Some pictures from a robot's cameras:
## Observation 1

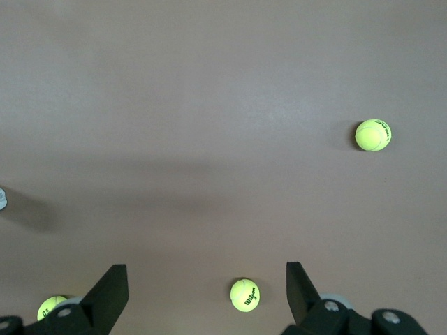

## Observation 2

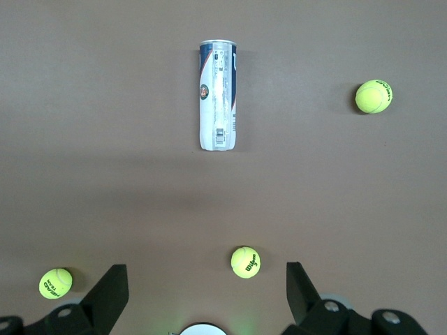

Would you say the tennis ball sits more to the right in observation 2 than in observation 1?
yes
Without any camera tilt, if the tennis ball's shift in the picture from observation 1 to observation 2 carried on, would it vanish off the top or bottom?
top
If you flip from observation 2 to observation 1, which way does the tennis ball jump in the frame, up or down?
down
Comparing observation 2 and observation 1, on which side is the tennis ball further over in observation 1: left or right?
left
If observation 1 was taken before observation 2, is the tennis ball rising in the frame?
yes
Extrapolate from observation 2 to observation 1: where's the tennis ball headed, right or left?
left
